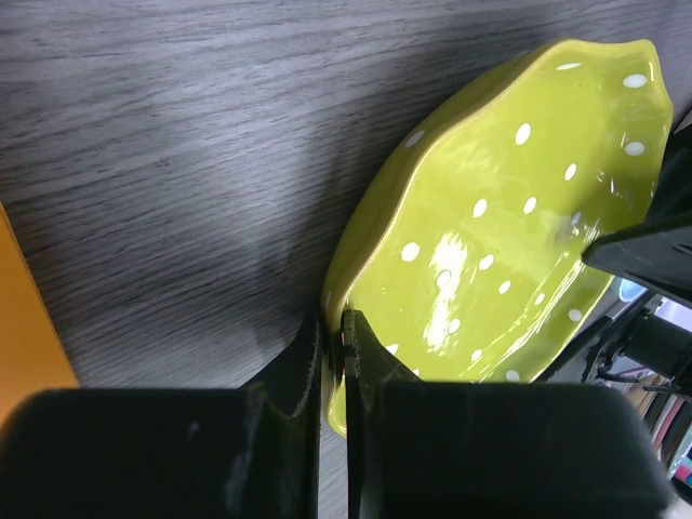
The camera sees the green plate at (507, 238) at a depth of 7.6 in.
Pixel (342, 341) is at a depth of 4.8 in.
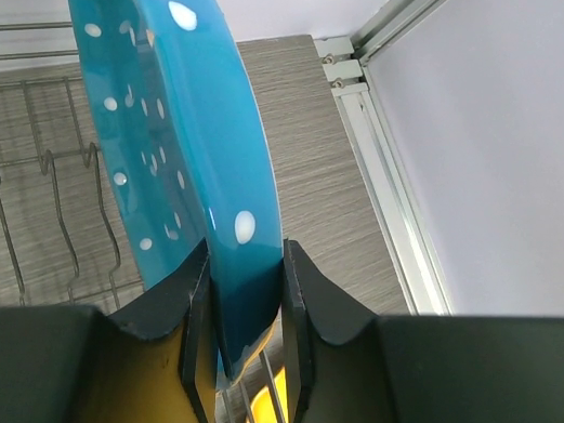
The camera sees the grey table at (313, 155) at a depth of 17.0 in.
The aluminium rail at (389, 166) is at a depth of 19.7 in.
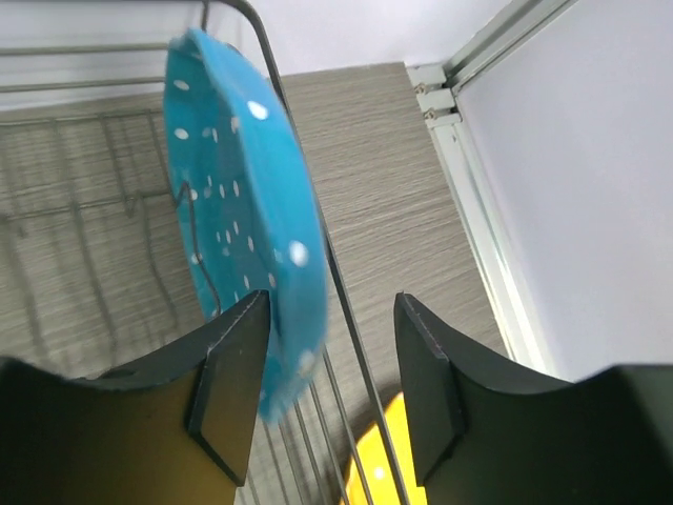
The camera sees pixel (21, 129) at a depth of 11.0 in.
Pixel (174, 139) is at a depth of 9.8 in.
